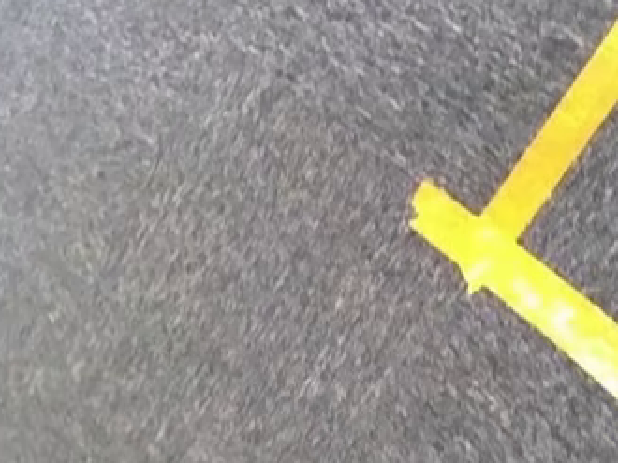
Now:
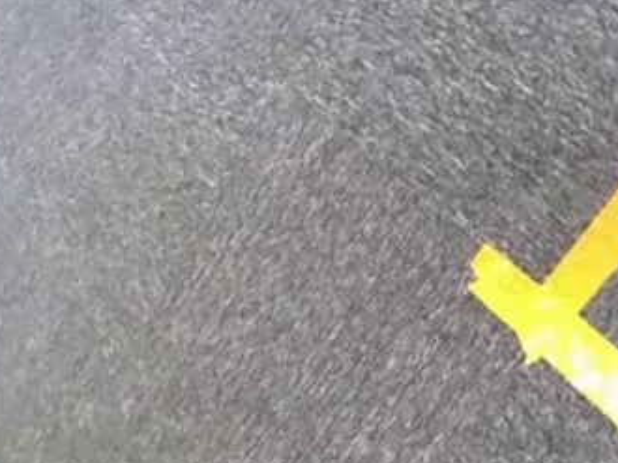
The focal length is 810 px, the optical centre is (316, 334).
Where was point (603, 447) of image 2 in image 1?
[545, 366]
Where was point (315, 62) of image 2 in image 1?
[248, 13]
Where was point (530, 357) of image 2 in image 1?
[472, 286]
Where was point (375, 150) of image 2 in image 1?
[312, 97]
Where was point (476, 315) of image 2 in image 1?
[418, 251]
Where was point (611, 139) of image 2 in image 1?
[540, 72]
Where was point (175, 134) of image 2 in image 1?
[110, 93]
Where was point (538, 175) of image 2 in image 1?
[472, 111]
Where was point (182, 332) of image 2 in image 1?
[129, 291]
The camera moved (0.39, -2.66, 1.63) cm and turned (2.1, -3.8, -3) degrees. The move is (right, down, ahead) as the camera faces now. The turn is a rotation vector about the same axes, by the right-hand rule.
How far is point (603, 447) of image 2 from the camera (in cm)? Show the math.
Same point in image 1: (545, 366)
Lens distortion: small
Without the rotation = (545, 366) rotated by (-2.1, 3.8, 3) degrees = (602, 410)
Disparity in y = 410 − 447 = -37 px
Pixels from centre = 410 − 334 = 76 px
Depth = (focal length × move down − pixels from centre × move ahead) / disparity = (810 × (-2.66) − 76 × 1.63) / (-37) = (-2154.6 − 123.88) / (-37) = -2278.48 / (-37) = 61.6 cm
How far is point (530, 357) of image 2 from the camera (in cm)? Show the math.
Same point in image 1: (472, 286)
Lens distortion: small
Without the rotation = (472, 286) rotated by (-2.1, 3.8, 3) degrees = (530, 325)
Disparity in y = 325 − 357 = -32 px
Pixels from centre = 325 − 334 = -9 px
Depth = (focal length × move down − pixels from centre × move ahead) / disparity = (810 × (-2.66) − (-9) × 1.63) / (-32) = (-2154.6 − (-14.67)) / (-32) = -2139.93 / (-32) = 66.9 cm
